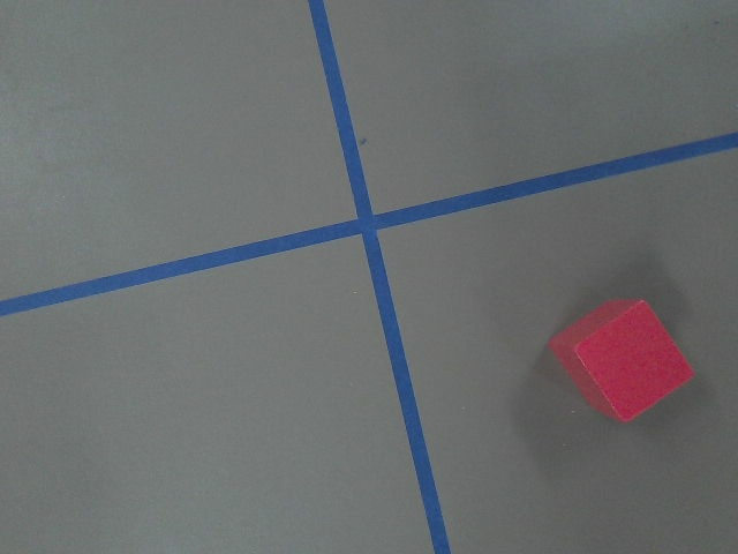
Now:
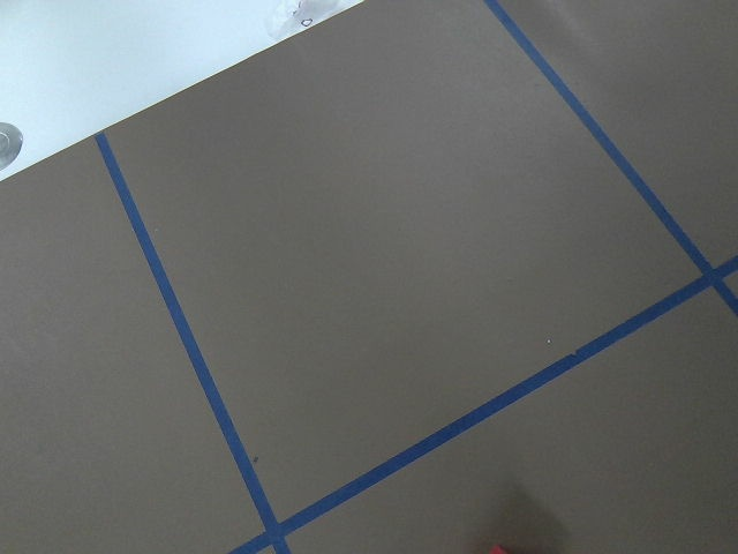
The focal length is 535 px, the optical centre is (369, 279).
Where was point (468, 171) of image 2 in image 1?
out of view
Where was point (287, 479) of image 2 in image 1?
[394, 172]
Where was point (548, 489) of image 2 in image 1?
[683, 262]
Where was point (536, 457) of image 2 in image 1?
[682, 226]
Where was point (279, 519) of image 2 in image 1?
[375, 211]
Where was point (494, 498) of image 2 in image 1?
[620, 254]
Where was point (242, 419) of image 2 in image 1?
[357, 93]
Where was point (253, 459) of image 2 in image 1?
[360, 140]
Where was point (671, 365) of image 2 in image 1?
out of view
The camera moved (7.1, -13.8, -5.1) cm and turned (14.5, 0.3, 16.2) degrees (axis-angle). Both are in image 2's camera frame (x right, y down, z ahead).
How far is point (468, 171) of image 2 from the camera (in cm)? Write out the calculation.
In image 1: out of view, so can't triangulate
Depth ≈ 48.1 cm
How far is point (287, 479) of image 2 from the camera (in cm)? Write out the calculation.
In image 1: (394, 172)
Lens distortion: small
With the camera's turn undone = (394, 172) rotated by (-14.5, -0.3, -16.2) degrees = (379, 305)
Shift in y = 305 − 479 = -174 px
Pixels from centre = 305 − 279 = 26 px
Depth = (focal length × move down − pixels from centre × move ahead) ÷ shift = (535 × (-13.8) − 26 × (-5.1)) ÷ (-174) = (-7383 − (-132.6)) ÷ (-174) = -7250.4 ÷ (-174) = 41.7 cm
